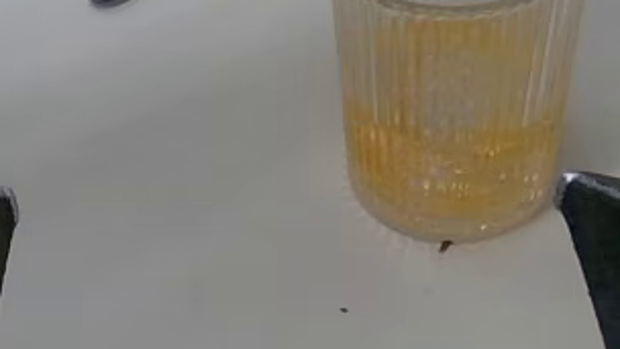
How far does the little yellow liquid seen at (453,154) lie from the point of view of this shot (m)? 0.236 m
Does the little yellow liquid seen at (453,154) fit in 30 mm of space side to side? no
